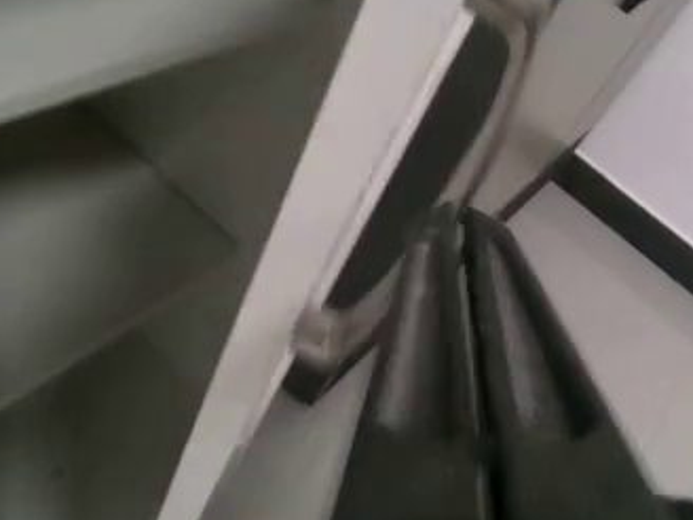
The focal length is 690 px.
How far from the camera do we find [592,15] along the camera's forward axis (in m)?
0.649

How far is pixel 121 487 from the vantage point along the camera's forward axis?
0.700 metres

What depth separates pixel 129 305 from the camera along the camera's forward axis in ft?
1.796

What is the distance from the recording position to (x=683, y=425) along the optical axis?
1.156 m

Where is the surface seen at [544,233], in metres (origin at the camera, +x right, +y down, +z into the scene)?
(0.390, -0.052, 1.328)

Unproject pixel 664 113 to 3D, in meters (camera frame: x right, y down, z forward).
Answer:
(0.601, -0.278, 1.250)

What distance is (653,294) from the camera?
133.7cm

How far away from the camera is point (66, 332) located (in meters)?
0.524

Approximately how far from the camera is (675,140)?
49.60 inches

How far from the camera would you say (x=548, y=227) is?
4.411ft

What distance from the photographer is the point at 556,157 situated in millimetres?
1259
